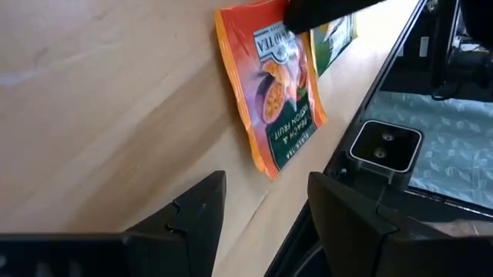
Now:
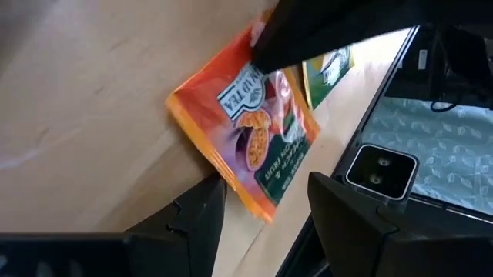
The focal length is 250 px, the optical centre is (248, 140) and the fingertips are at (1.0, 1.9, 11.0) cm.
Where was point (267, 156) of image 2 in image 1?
[280, 115]
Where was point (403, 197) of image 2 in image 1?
[408, 170]
